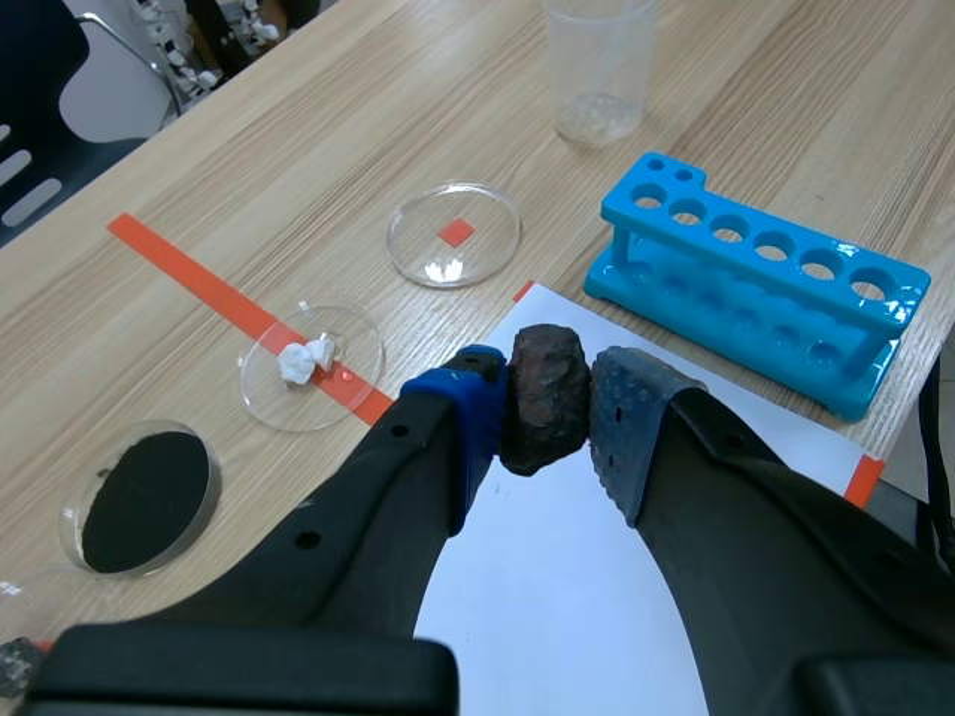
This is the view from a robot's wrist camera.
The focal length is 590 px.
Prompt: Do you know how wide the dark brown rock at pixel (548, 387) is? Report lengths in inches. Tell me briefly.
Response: Maybe 0.8 inches.

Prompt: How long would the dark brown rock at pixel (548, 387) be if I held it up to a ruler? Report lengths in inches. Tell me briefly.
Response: Estimated 1.4 inches.

